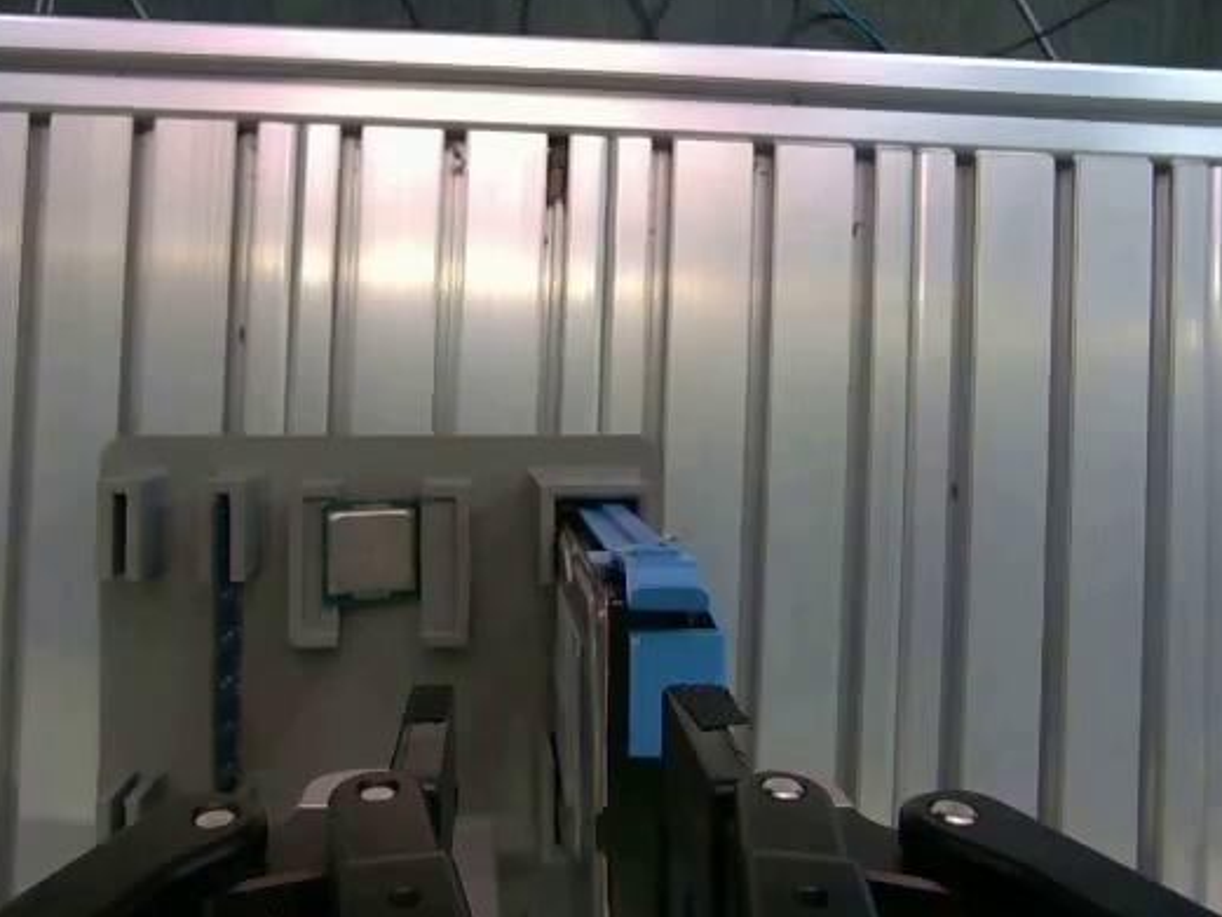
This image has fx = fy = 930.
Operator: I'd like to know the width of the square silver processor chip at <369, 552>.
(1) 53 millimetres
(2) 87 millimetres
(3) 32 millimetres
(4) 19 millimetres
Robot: 3
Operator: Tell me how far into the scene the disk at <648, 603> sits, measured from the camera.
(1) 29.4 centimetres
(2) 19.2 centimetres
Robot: 2
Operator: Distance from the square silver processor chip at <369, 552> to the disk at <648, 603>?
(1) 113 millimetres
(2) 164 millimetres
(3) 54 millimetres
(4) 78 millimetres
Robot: 2
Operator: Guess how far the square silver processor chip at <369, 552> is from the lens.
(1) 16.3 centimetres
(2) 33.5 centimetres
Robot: 2
